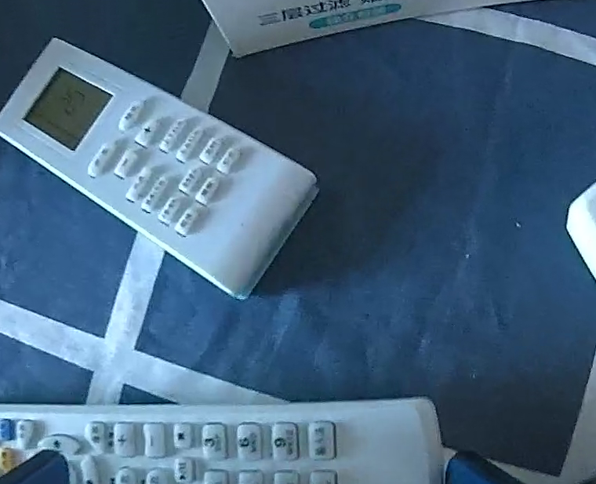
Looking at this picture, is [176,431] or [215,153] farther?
[215,153]

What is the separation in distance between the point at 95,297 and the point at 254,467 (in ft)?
0.286

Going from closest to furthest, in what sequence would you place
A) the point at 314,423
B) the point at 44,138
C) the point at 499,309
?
the point at 314,423, the point at 499,309, the point at 44,138

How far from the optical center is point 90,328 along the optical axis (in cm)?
19.6

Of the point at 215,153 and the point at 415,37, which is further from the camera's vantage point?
the point at 415,37

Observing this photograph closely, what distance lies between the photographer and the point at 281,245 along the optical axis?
0.180 metres

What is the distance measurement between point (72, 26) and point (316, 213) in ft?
0.457

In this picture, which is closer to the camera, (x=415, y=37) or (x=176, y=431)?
(x=176, y=431)

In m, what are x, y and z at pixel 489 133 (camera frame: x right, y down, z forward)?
(0.064, -0.037, 0.187)

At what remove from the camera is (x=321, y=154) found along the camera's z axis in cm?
19.5

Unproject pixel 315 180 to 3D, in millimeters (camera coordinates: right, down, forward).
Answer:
(5, -19, 176)

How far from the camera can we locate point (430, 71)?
196mm

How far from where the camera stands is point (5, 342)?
0.201 metres

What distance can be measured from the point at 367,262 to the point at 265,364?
4.6 cm

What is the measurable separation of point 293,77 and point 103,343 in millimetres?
116

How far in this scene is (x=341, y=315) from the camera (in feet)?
0.597

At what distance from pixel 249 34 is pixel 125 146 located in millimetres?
58

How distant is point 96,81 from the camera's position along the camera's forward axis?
0.196 metres

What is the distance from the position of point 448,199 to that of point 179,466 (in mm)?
117

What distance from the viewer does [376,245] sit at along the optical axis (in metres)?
0.185

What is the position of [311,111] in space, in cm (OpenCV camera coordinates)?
(0.5, -4.5, 19.9)

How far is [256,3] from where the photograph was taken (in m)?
0.177

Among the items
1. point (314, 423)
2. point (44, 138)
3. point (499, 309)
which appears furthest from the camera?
point (44, 138)
